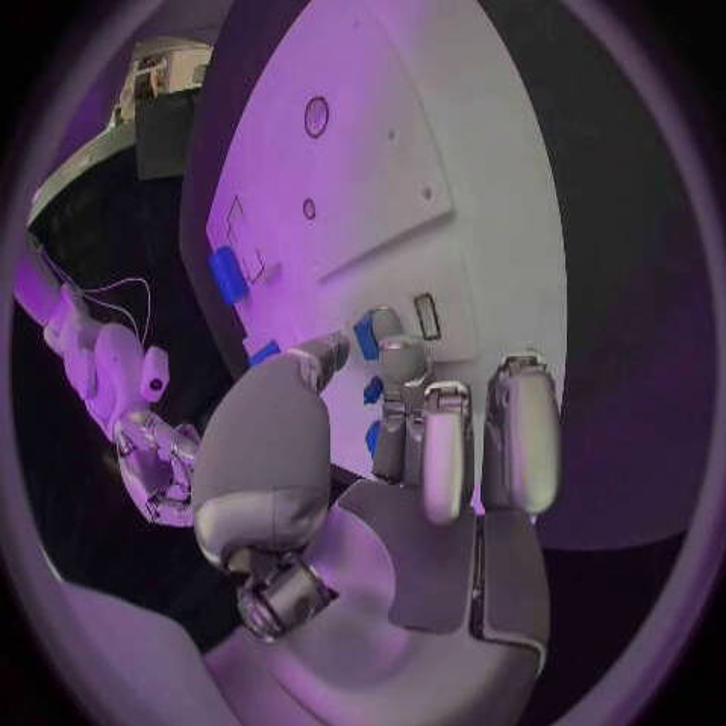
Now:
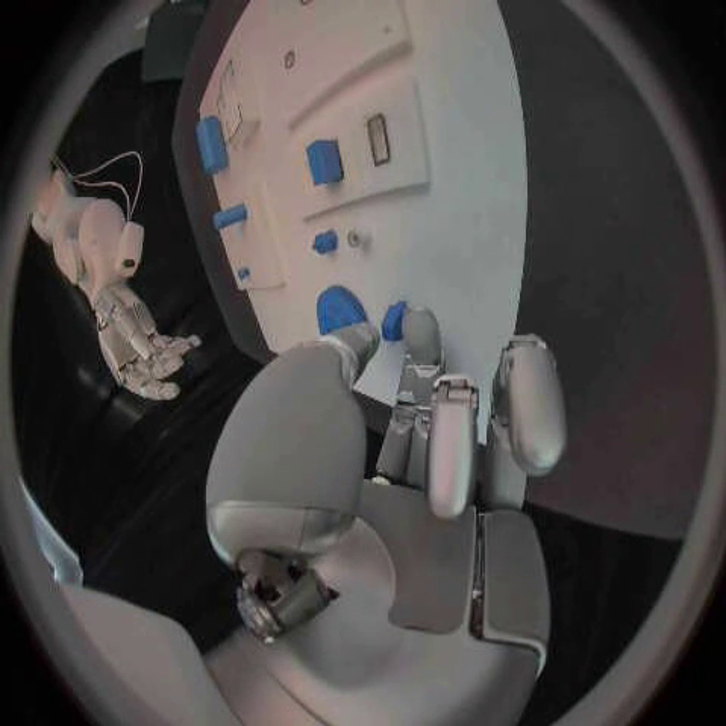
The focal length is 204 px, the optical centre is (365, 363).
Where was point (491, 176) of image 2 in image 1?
[534, 342]
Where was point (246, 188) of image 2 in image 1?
[275, 327]
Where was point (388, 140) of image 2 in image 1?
[438, 319]
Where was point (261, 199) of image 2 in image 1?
[295, 341]
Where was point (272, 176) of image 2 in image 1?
[305, 324]
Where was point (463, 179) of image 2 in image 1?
[508, 347]
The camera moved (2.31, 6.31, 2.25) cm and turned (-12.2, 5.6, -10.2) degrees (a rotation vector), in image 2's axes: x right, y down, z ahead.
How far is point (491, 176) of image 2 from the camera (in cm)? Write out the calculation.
In image 1: (534, 342)
Lens distortion: too large to triangulate
Depth ≈ 7.5 cm
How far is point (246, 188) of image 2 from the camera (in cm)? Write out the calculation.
In image 1: (275, 327)
Lens distortion: too large to triangulate
Depth ≈ 18.6 cm
